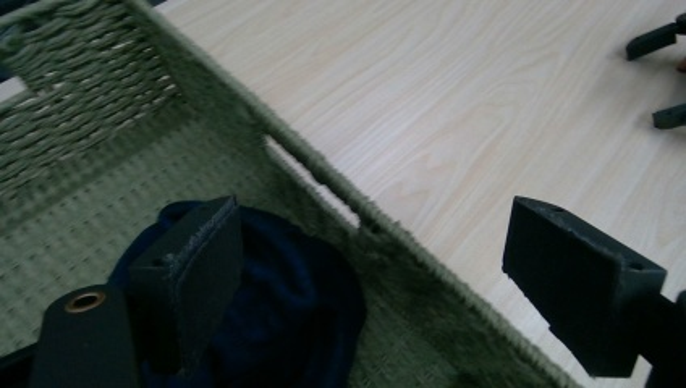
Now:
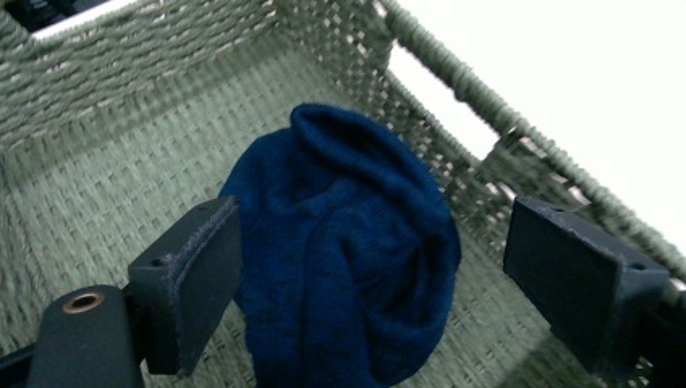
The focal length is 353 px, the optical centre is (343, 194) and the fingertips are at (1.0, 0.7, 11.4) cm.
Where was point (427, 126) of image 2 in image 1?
[310, 199]
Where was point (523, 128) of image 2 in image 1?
[370, 212]
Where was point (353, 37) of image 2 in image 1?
[234, 118]
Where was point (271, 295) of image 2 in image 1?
out of view
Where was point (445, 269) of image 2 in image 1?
[336, 340]
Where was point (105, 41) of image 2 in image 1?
out of view
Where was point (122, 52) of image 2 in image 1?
[5, 146]
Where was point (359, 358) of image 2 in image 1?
out of view
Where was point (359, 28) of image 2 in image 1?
[233, 113]
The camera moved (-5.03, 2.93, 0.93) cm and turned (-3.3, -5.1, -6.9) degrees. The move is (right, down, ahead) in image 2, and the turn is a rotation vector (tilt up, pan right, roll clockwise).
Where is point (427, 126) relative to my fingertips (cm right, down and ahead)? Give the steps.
In image 1: (310, 199)
Lens distortion: small
With the camera's turn undone = (310, 199) rotated by (3.3, 5.1, 6.9) degrees = (342, 177)
Parallax in x = 342 - 427 = -85 px
Pixels from centre = 342 - 343 = -1 px
Depth = (focal length · move right - pixels from centre · move ahead) / parallax = (353 · (-5.03) - (-1) · 0.93) / (-85) = (-1775.59 - (-0.93)) / (-85) = -1774.66 / (-85) = 20.9 cm
Right of the camera = (x - centre x) · depth / focal length = (427 - 343) · 20.9 / 353 = 5.0 cm
Down from the camera = (y - centre y) · depth / focal length = (126 - 194) · 20.9 / 353 = -4.0 cm
Offset = (right, down, depth) - fingertips = (5.0, -4.0, 20.9) - (1.0, 0.7, 11.4) = (4.0, -4.7, 9.5) cm
Between the fingers? no
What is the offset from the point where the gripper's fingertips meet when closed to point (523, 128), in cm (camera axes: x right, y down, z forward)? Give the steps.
In image 1: (370, 212)
Lens distortion: small
With the camera's turn undone = (370, 212) rotated by (3.3, 5.1, 6.9) degrees = (401, 197)
Parallax in x = 401 - 523 = -122 px
Pixels from centre = 401 - 343 = 58 px
Depth = (focal length · move right - pixels from centre · move ahead) / parallax = (353 · (-5.03) - 58 · 0.93) / (-122) = (-1775.59 - 53.94) / (-122) = -1829.53 / (-122) = 15.0 cm
Right of the camera = (x - centre x) · depth / focal length = (523 - 343) · 15.0 / 353 = 7.6 cm
Down from the camera = (y - centre y) · depth / focal length = (128 - 194) · 15.0 / 353 = -2.8 cm
Offset = (right, down, depth) - fingertips = (7.6, -2.8, 15.0) - (1.0, 0.7, 11.4) = (6.6, -3.5, 3.6) cm
Between the fingers? no
